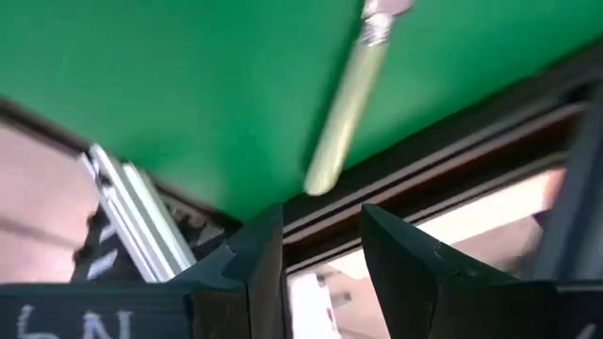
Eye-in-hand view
1. Please report the distance between the lens and the black rail located at (443, 161). No need to be exact.
18 cm
2. What is the distance between the camera and the spot at (424, 224)? No need to be exact.
23 cm
3. What is the distance between the camera and the spot at (424, 36)? No need to be exact.
13 cm
4. how far is it the spot at (559, 22) to the black rail located at (443, 161)
No need to be exact.
8 cm
